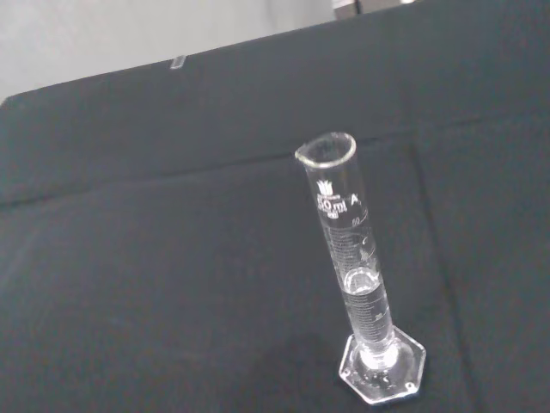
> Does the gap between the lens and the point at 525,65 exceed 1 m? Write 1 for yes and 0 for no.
0
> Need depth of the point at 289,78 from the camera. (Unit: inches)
29.1 in
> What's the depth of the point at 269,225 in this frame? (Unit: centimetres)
52.2 cm
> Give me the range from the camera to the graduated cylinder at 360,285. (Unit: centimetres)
30.9 cm
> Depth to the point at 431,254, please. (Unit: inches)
17.5 in
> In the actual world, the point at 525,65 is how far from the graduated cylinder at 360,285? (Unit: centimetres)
44.2 cm
